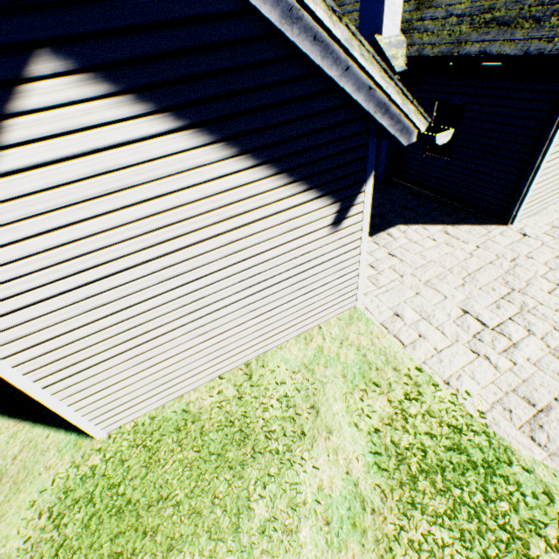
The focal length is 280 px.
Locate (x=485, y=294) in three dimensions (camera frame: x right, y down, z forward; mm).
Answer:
(4125, 307, 5605)

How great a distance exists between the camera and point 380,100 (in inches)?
113

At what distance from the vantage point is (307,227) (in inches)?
159

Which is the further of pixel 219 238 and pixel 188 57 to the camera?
pixel 219 238

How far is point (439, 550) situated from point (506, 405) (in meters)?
2.15

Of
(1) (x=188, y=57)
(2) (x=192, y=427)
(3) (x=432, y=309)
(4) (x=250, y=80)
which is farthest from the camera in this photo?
(3) (x=432, y=309)

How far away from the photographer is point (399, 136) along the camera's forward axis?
3.25 metres

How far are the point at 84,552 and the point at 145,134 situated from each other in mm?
4891

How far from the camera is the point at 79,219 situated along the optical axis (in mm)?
2688

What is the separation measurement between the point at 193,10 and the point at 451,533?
18.9 feet

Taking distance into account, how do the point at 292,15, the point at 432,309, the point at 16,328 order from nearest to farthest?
the point at 292,15 < the point at 16,328 < the point at 432,309

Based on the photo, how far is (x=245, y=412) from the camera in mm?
4465

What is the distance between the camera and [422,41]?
7.38 meters

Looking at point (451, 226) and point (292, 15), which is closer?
point (292, 15)

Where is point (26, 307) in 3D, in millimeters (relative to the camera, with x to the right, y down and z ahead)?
(-2627, 286, 2904)

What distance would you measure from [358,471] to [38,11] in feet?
17.9

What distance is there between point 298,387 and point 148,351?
7.76 ft

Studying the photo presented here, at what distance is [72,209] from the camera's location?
2613 millimetres

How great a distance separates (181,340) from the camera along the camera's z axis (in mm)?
4137

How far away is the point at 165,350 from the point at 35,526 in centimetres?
275

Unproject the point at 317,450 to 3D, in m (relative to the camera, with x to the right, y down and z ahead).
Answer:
(0.54, 2.42, 3.96)

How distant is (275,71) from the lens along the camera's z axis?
2758 mm
